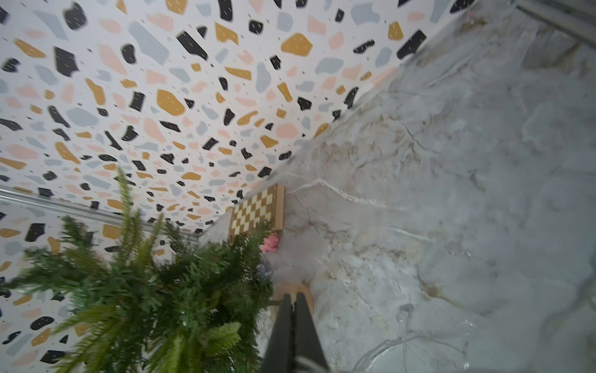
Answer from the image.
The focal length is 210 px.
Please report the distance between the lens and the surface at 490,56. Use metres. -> Roughly 0.326 m.
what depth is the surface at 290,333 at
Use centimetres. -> Roughly 7.0 cm.
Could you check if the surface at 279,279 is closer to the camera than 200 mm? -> No
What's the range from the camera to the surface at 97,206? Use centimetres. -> 75.7 cm from the camera.
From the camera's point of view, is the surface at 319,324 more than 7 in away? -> Yes
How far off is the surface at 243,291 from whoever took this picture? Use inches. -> Maybe 9.8 in.
